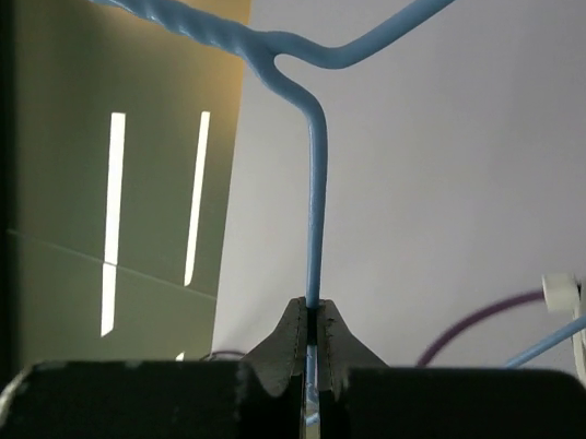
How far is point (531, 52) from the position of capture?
64.7 cm

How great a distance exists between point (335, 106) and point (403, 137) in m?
0.135

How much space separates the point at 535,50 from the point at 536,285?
394 millimetres

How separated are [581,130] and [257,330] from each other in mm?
715

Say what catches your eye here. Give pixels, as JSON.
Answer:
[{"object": "thin blue wire hanger", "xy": [315, 191]}]

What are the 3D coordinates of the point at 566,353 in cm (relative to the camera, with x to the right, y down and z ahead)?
(49.9, 24.4, 72.5)

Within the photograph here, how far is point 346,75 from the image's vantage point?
746mm

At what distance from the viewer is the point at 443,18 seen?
67.6 cm

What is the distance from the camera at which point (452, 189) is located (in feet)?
2.396

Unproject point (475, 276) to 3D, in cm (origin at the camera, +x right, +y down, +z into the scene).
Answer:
(33.3, 10.4, 75.1)

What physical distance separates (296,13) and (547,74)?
423mm

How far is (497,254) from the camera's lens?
2.393 feet

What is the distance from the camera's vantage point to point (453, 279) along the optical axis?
2.510ft

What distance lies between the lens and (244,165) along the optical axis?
0.838 meters

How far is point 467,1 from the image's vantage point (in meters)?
0.660
